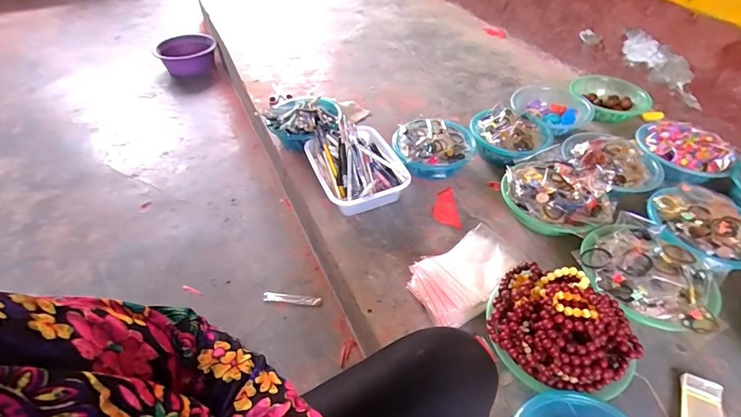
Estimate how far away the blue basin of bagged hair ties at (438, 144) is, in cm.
105.4
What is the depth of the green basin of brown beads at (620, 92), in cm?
126.2
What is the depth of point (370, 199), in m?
0.945
